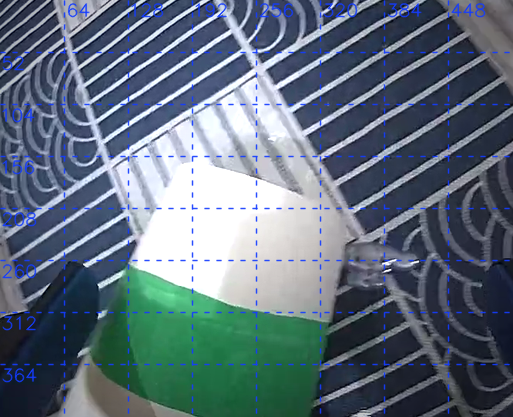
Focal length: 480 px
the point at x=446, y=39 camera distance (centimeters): 15.4
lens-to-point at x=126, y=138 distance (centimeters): 19.3
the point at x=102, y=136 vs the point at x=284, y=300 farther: point at x=102, y=136
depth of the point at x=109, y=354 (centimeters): 11.2
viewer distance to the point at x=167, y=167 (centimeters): 18.5
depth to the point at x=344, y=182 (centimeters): 16.2
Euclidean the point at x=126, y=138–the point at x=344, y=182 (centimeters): 9.3
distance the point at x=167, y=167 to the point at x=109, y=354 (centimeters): 9.0
